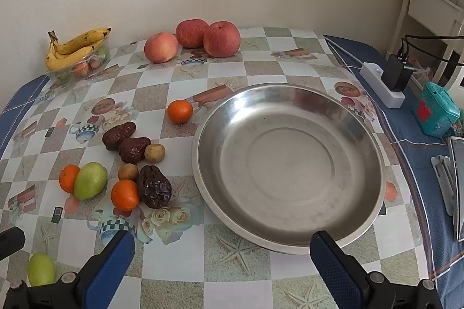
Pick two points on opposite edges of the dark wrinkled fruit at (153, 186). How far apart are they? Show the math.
Real size ≈ 3.6 cm
Endpoints: (137, 186), (171, 186)
Apparent size = 171 − 137 = 34 px
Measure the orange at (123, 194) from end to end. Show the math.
Real size ≈ 3.5 cm
Endpoints: (121, 179), (127, 211)
Apparent size = √((127 − 121)² + (211 − 179)²) = 33 px
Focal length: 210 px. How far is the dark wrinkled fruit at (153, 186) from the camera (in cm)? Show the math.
Distance from the camera = focal length × real size ÷ apparent size = 210 × 3.6 ÷ 34 = 22.2 cm
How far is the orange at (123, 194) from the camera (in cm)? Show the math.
Distance from the camera = focal length × real size ÷ apparent size = 210 × 3.5 ÷ 33 = 22.3 cm
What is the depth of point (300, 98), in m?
0.28
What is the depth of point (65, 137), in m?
0.31
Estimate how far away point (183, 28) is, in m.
0.38
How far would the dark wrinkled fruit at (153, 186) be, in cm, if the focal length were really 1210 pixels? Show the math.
Distance from the camera = focal length × real size ÷ apparent size = 1210 × 3.6 ÷ 34 = 128.1 cm
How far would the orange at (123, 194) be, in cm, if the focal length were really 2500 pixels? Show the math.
Distance from the camera = focal length × real size ÷ apparent size = 2500 × 3.5 ÷ 33 = 265.2 cm
